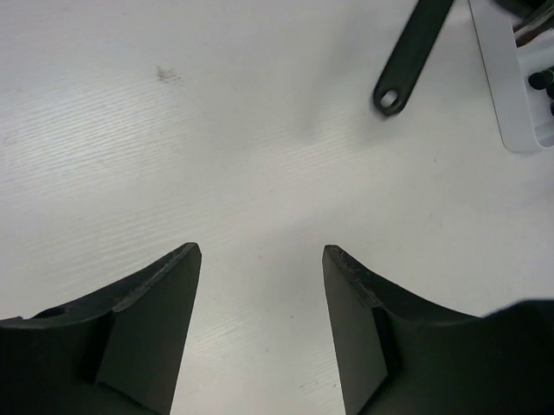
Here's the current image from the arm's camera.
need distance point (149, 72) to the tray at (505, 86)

About 34.1 cm.

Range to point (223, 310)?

About 31.0 cm.

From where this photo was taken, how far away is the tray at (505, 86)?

About 33.5 cm.

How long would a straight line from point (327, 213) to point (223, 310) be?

About 13.3 cm.

